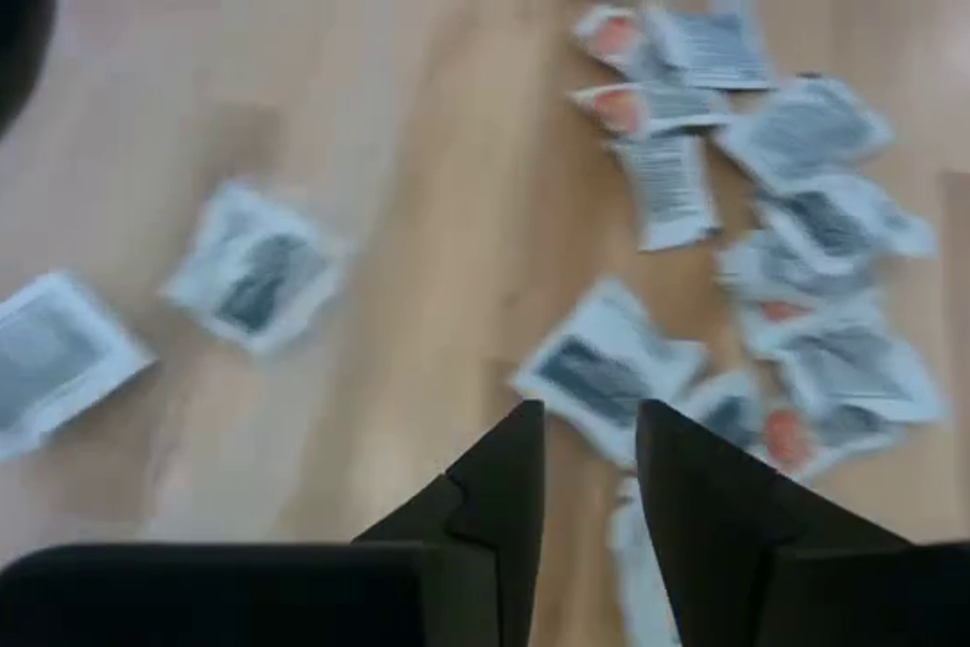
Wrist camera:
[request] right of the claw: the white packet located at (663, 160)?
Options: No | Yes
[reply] Yes
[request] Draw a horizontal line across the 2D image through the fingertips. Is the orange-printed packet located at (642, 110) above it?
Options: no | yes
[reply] yes
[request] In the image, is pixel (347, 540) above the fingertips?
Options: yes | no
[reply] no
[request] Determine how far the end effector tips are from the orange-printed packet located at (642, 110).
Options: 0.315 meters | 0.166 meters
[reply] 0.166 meters
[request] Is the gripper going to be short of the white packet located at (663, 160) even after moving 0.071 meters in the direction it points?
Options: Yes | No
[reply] Yes
